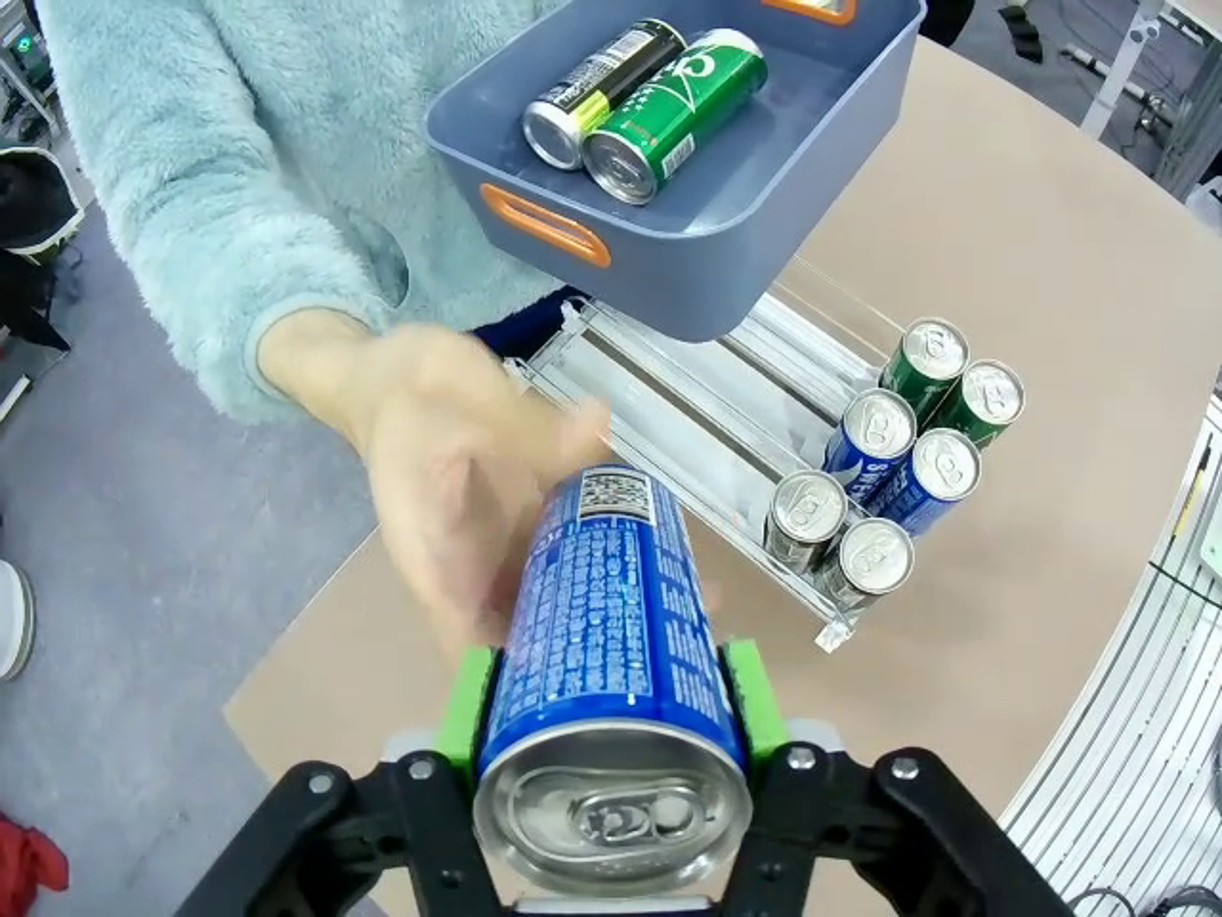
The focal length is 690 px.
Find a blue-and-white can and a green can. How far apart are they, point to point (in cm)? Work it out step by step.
Blue-and-white can: pixel (871, 440), depth: about 44.7 cm
Green can: pixel (927, 363), depth: about 45.8 cm
Gap in the image plane: about 7.5 cm
Depth gap = 45.8 - 44.7 = 1.1 cm
Total distance = sqrt(gap in the image plane^2 + depth gap^2) = sqrt(7.5^2 + 1.1^2) = 7.6 cm
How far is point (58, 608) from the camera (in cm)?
157.4
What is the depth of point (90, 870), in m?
1.29
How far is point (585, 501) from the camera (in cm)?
19.1
